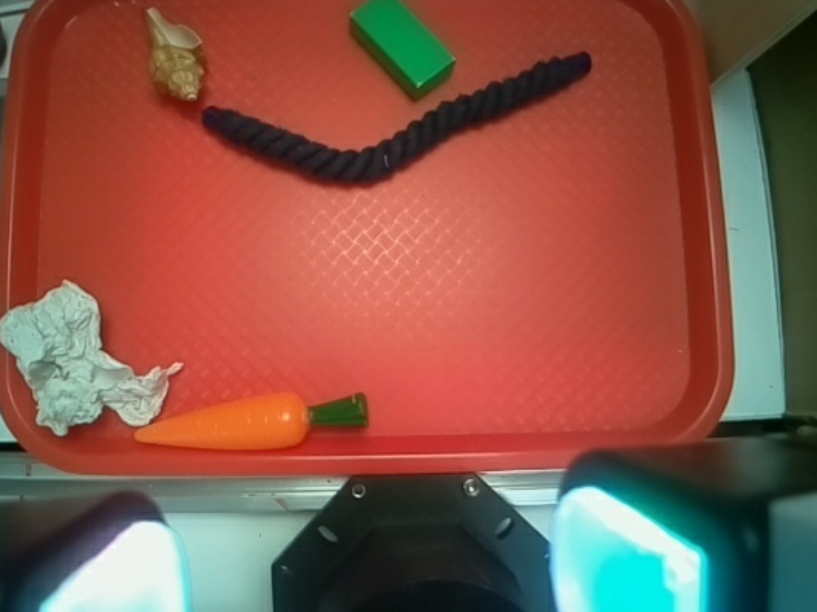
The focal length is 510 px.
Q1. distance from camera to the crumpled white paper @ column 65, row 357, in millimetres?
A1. 256 mm from the camera.

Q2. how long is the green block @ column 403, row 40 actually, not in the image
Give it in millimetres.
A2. Roughly 63 mm at its longest.

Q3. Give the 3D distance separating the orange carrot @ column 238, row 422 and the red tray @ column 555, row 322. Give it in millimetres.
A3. I get 181 mm.

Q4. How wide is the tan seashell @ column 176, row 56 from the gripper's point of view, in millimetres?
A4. 27 mm

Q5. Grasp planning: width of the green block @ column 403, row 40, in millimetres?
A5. Probably around 34 mm.

